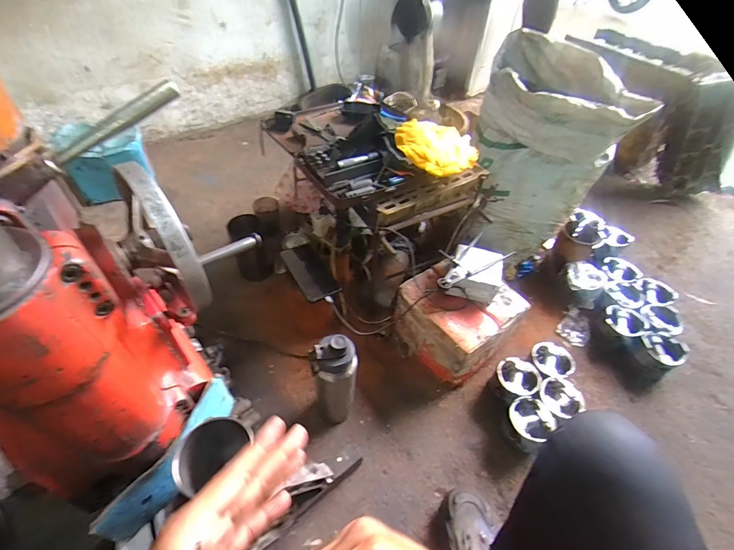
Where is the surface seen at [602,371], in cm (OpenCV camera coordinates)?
(57.7, 23.8, 90.0)

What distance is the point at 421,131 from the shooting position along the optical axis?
0.779m

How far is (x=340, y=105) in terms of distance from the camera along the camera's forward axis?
1013mm

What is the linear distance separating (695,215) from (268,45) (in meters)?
1.732

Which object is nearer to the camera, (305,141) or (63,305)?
(63,305)

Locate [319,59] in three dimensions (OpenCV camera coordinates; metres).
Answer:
(-0.219, -0.993, 1.689)

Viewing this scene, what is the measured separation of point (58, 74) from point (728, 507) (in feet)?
6.762

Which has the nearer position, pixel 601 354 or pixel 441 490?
pixel 441 490

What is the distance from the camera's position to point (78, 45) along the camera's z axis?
1.161 m

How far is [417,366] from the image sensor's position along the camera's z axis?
877 mm

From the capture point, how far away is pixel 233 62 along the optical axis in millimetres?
1478

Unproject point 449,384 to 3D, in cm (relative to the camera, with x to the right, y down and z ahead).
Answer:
(19.1, 25.4, 85.3)

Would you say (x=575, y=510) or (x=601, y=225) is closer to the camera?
(x=575, y=510)

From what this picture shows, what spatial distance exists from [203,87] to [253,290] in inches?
36.59

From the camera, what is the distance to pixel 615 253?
1115 millimetres

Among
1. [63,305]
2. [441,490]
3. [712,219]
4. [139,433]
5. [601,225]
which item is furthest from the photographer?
[712,219]

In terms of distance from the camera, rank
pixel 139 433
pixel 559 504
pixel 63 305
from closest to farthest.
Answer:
1. pixel 63 305
2. pixel 139 433
3. pixel 559 504

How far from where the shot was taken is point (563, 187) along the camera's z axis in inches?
40.00

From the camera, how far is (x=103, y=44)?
1196mm

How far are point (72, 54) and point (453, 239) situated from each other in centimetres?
132.4

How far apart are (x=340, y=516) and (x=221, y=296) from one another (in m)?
0.629

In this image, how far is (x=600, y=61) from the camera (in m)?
0.874

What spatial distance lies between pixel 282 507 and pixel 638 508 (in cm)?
35.0
